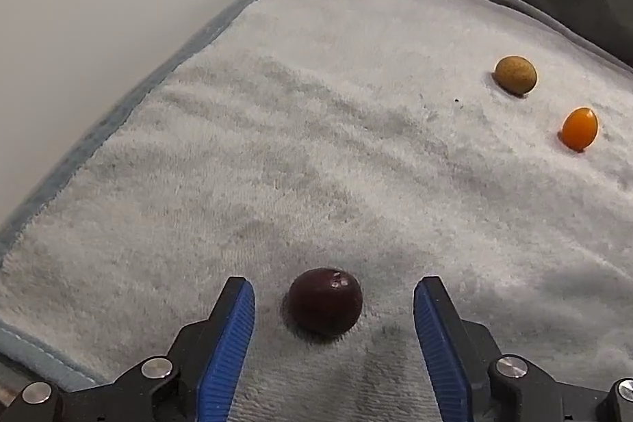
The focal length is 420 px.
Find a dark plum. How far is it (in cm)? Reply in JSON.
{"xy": [326, 305], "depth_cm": 12.4}
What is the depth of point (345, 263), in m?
0.15
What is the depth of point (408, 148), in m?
0.20
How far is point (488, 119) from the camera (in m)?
0.24
